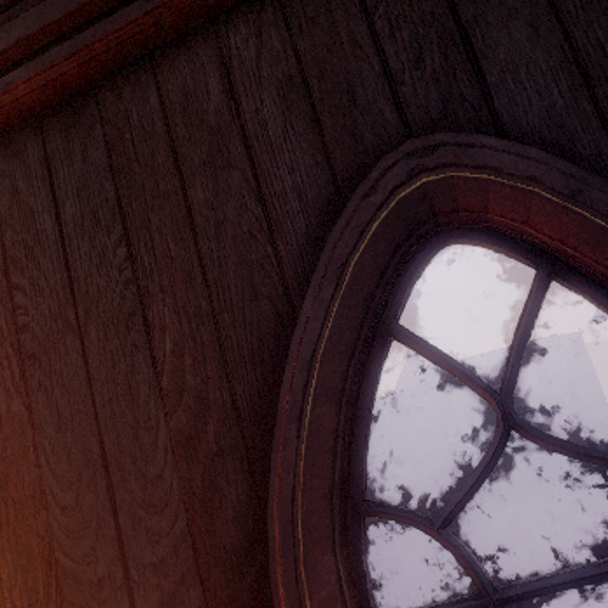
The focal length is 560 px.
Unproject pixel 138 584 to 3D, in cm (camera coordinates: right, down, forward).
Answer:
(-40, 69, 135)

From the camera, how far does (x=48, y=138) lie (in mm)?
1856

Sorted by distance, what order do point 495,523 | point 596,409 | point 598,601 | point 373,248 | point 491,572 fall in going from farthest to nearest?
point 596,409 → point 495,523 → point 491,572 → point 598,601 → point 373,248

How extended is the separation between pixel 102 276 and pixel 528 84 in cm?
119

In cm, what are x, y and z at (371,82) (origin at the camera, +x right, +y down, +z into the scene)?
(18, -53, 147)

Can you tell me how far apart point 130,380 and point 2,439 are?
17.0 inches

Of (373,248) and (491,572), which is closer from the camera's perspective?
(373,248)

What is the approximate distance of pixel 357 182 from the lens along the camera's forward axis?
1416mm

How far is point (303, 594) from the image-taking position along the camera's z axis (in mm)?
1107

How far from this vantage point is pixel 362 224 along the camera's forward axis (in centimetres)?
129

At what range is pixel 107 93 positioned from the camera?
5.94 ft

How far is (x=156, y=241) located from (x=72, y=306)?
0.30 m

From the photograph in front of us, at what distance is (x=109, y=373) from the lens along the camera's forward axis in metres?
1.55

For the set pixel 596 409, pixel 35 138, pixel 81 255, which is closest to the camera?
pixel 81 255

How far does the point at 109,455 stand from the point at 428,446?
2090cm

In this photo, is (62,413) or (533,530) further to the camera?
(533,530)

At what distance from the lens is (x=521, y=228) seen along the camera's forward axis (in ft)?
3.87

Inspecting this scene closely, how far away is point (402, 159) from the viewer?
1289mm

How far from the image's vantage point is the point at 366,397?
126 cm

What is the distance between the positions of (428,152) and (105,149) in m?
0.96

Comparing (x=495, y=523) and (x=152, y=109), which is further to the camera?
(x=495, y=523)

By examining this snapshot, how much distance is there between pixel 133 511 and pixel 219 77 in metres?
1.17

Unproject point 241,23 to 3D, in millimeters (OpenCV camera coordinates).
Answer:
(-149, -737, 1683)
